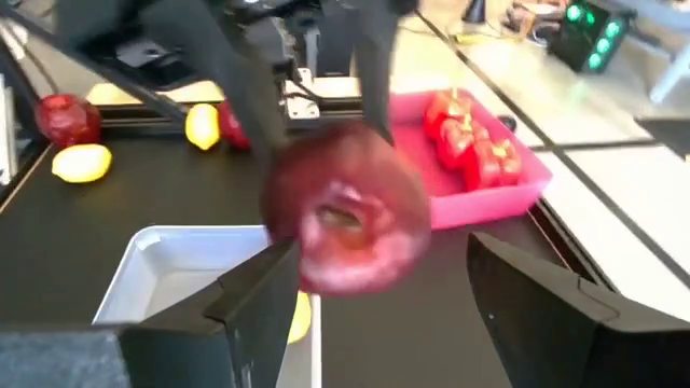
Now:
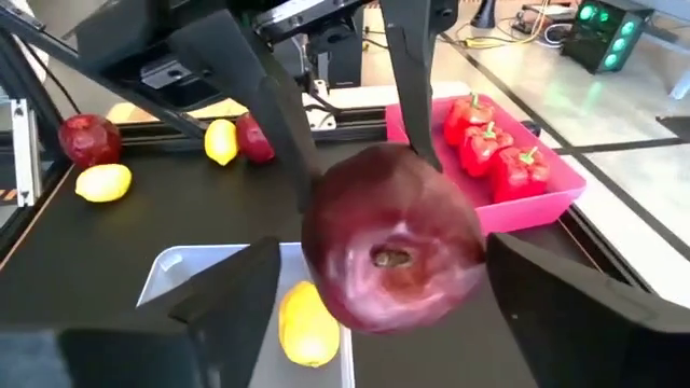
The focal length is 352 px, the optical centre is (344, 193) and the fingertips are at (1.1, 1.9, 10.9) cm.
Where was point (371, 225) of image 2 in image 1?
[319, 187]
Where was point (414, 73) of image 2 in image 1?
[369, 52]
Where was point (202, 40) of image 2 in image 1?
[171, 17]
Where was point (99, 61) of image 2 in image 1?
[75, 39]
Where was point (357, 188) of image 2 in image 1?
[311, 155]
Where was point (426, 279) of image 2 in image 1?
[371, 242]
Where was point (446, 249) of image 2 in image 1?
[390, 212]
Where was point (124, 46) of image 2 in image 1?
[99, 24]
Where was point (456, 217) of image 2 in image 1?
[402, 182]
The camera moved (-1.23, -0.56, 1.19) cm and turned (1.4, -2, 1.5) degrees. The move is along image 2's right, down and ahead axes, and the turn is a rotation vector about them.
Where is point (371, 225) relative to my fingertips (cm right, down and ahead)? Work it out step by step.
In image 1: (319, 187)
Lens distortion: small
Corrected for the turn = (319, 187) rotated by (-1.4, 2, -1.5) degrees = (331, 196)
Parallax in x = 331 - 371 = -40 px
Pixels from centre = 331 - 344 = -13 px
Depth = (focal length · move right - pixels from centre · move ahead) / parallax = (352 · (-1.23) - (-13) · 1.19) / (-40) = (-432.96 - (-15.47)) / (-40) = -417.49 / (-40) = 10.4 cm
Right of the camera = (x - centre x) · depth / focal length = (371 - 344) · 10.4 / 352 = 0.8 cm
Down from the camera = (y - centre y) · depth / focal length = (225 - 193) · 10.4 / 352 = 0.9 cm
From the fingertips = (right, down, depth) - fingertips = (0.8, 0.9, 10.4) - (1.1, 1.9, 10.9) = (-0.3, -1.0, -0.5) cm
Would closing now pinch that exact spot? maybe
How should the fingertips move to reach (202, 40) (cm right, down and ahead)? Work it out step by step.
In image 1: (171, 17)
Lens distortion: small
Corrected for the turn = (171, 17) rotated by (-1.4, 2, -1.5) degrees = (184, 35)
Parallax in x = 184 - 202 = -18 px
Pixels from centre = 184 - 344 = -160 px
Depth = (focal length · move right - pixels from centre · move ahead) / parallax = (352 · (-1.23) - (-160) · 1.19) / (-18) = (-432.96 - (-190.4)) / (-18) = -242.56 / (-18) = 13.5 cm
Right of the camera = (x - centre x) · depth / focal length = (202 - 344) · 13.5 / 352 = -5.4 cm
Down from the camera = (y - centre y) · depth / focal length = (40 - 193) · 13.5 / 352 = -5.9 cm
From the fingertips = (right, down, depth) - fingertips = (-5.4, -5.9, 13.5) - (1.1, 1.9, 10.9) = (-6.5, -7.8, 2.6) cm
Would closing now pinch that exact spot? no
